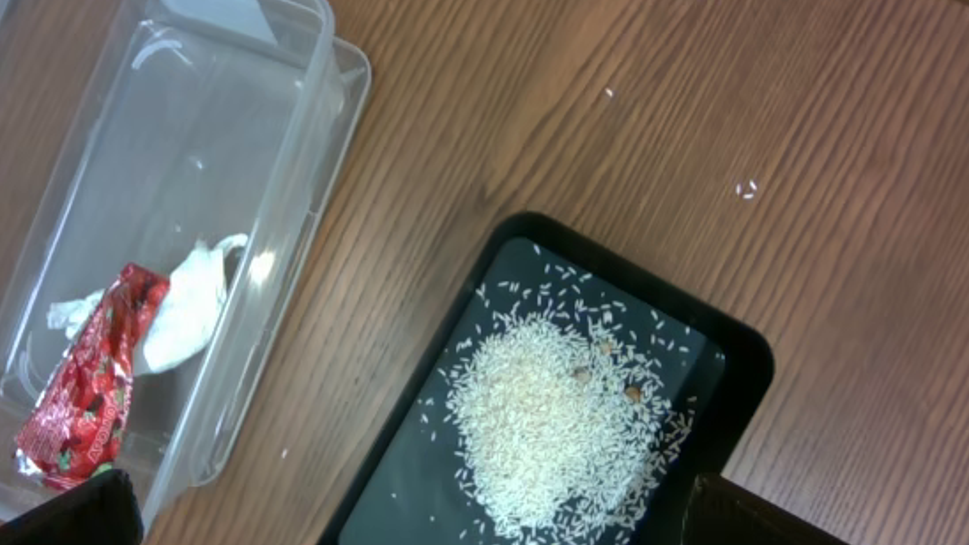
Tell me the sideways distance I'd have to cover to line up with the red wrapper. Use centimetres. Use signs: + is right.
=> -19
Which gripper-frame move puts the fingers right at the black tray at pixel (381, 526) (centimetres)? Count right and up and forward as positive.
=> [-2, -23, 21]
What lateral offset separates the white tissue from the gripper's fingertips (centimetres)? Count right as positive.
=> -14
In this wrist-cam shot, is the rice right of the fingers? Write 1 for yes and 0 for no.
=> 1
Along the approach direction, how far is the white tissue past the fingertips (centimetres)?
=> 25
Determine the axial distance between the fingertips and the rice. Use centimetres.
=> 24
fingertips to the red wrapper, forward component along the gripper's axis only (centimetres)?
=> 21
